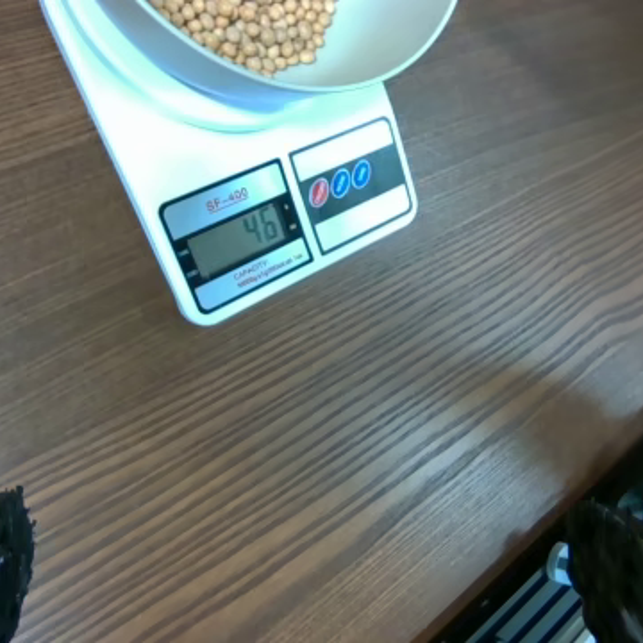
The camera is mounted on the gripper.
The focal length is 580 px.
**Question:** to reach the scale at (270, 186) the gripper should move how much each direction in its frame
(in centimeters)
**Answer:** left 2.1, then up 0.7, then forward 21.4

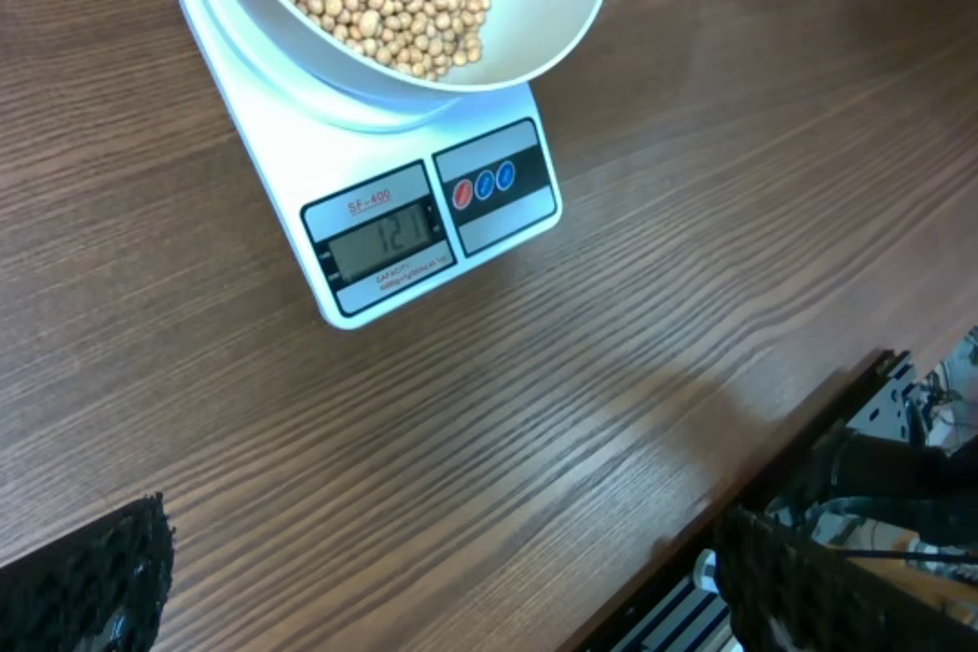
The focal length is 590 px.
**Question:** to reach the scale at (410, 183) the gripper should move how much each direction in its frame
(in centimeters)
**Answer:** left 2.2, then up 1.0, then forward 21.3

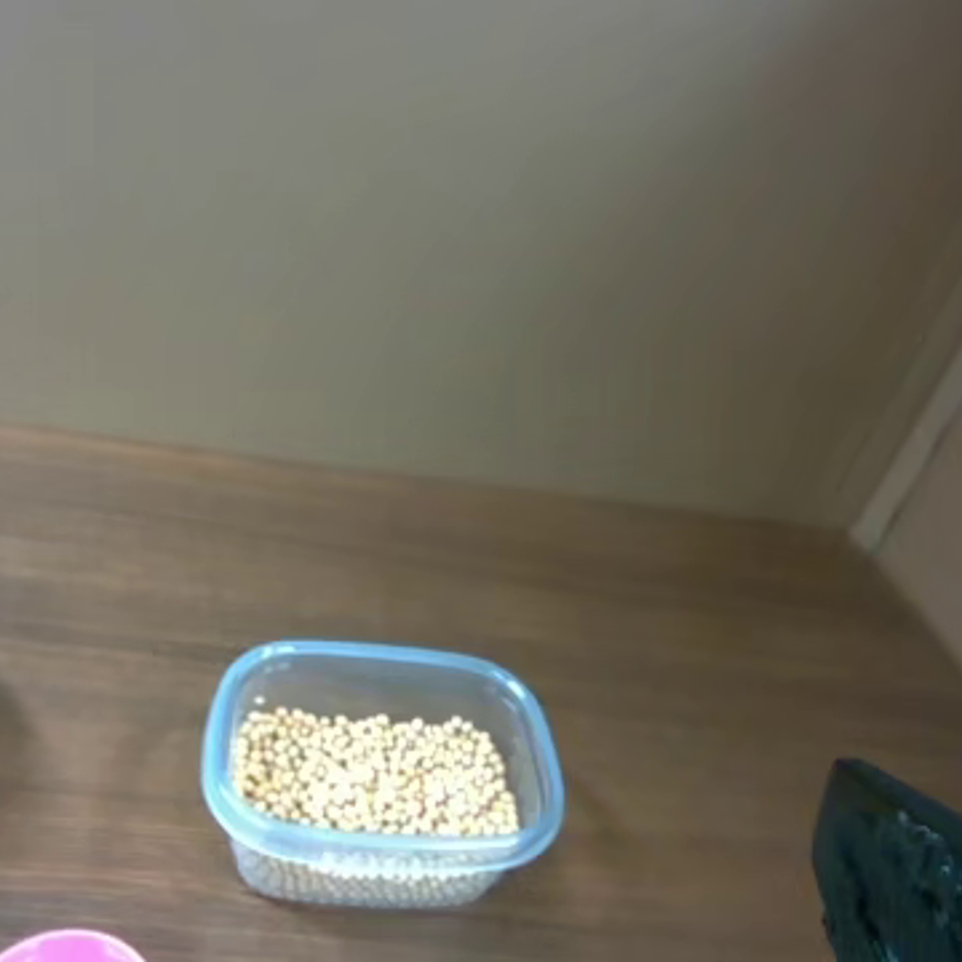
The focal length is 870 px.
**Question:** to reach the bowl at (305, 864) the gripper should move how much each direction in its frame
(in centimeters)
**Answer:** left 3.9, then down 21.6, then forward 18.2

